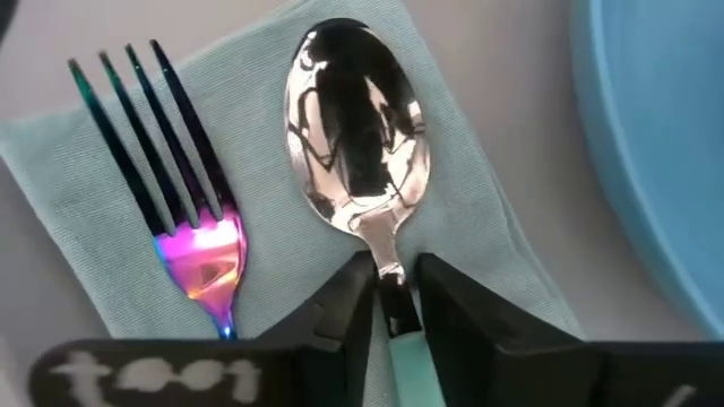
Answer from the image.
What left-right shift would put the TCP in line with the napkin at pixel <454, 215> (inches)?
0.6 in right
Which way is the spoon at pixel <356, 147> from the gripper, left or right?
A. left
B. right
A. left
